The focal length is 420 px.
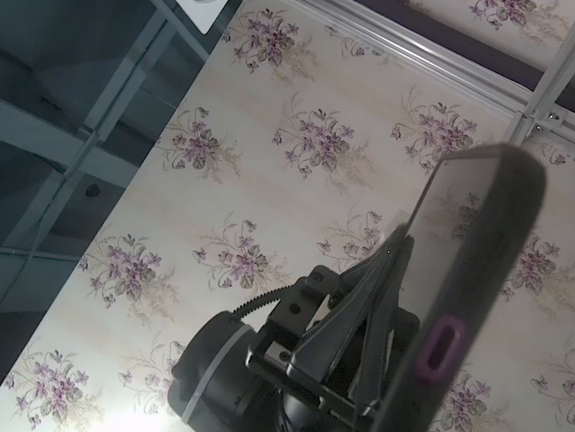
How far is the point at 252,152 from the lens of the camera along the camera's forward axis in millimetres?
771

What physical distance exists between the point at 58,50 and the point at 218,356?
292.4 centimetres

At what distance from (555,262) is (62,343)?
81.8 centimetres

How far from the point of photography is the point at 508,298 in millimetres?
615

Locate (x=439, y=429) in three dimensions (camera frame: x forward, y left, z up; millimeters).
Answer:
(614, -235, -303)

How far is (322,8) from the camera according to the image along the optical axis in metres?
0.756

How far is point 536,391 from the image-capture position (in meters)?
0.580

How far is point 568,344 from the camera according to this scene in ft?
1.892

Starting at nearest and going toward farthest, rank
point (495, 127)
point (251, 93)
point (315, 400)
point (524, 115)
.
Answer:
point (315, 400), point (524, 115), point (495, 127), point (251, 93)

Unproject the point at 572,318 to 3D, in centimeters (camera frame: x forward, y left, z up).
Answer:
(58.1, -43.9, -14.8)

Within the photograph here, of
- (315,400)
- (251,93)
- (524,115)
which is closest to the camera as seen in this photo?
(315,400)

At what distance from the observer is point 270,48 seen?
2.595 feet

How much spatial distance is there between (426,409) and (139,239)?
76.6 centimetres

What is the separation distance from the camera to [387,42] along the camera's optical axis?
71.0 centimetres

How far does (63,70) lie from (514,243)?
10.052 feet

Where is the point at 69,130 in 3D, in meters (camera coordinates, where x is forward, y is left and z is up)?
(2.555, 1.119, 0.430)

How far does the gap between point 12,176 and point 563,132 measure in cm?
280.6

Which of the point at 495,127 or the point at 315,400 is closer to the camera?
the point at 315,400

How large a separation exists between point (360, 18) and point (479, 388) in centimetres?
60.6

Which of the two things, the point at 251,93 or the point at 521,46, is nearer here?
the point at 521,46

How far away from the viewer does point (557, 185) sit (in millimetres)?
616

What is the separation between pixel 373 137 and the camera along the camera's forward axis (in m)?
0.715
